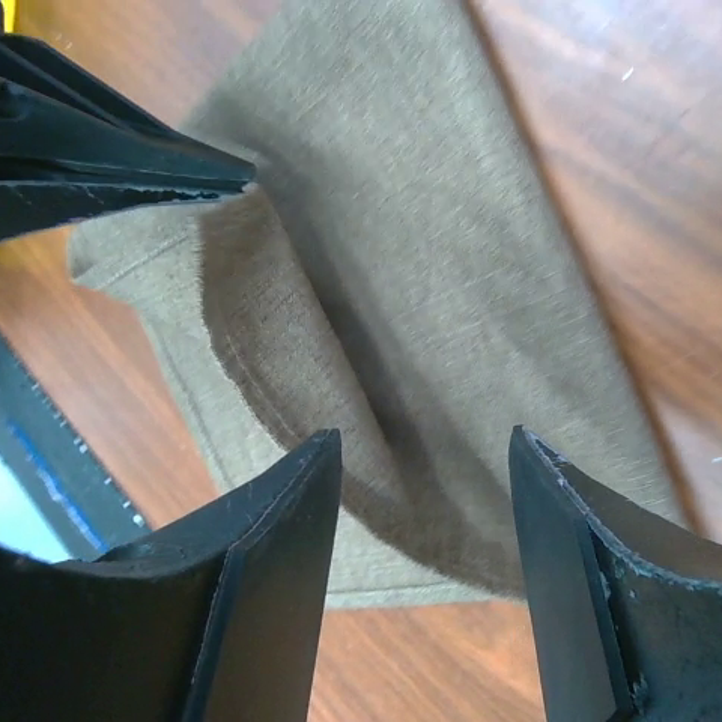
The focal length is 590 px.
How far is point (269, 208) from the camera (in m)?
0.223
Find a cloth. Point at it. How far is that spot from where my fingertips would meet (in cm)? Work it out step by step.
Where the fingertips would meet: pixel (423, 441), depth ≈ 14.9 cm
Cloth: pixel (394, 297), depth ≈ 23.0 cm
Ahead = object depth - fingertip depth = 23.0 - 14.9 = 8.1 cm
Right of the fingertips ≈ -1.2 cm
Down from the fingertips ≈ -4.6 cm
Straight-line distance = √(ahead² + right² + down²) = √(8.1² + (-1.2)² + (-4.6)²) = 9.4 cm
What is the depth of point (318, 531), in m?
0.120
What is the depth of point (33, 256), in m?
0.386
